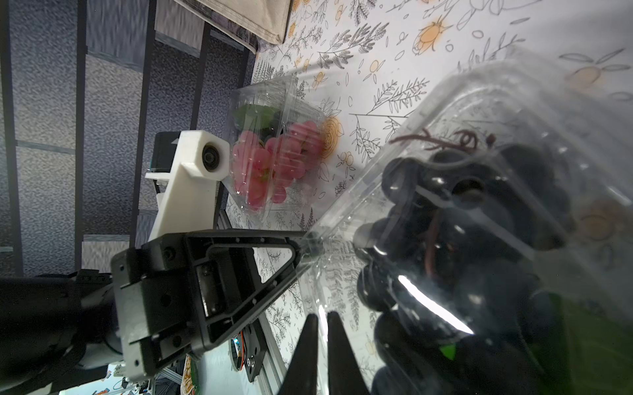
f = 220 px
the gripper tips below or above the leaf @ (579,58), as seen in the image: Below.
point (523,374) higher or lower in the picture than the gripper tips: Lower.
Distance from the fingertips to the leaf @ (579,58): 15 cm.
